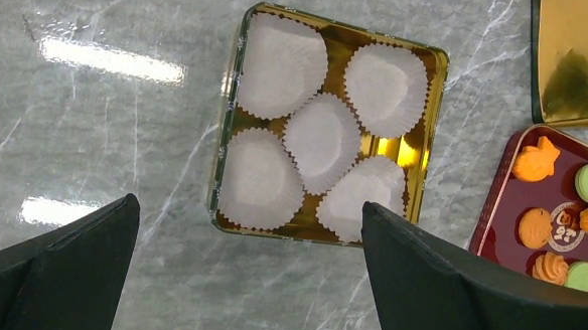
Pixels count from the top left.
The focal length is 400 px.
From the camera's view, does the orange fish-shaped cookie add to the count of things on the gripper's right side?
Yes.
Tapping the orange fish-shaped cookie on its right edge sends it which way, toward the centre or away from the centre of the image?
Toward the centre.
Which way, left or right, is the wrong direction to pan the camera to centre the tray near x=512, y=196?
Left.
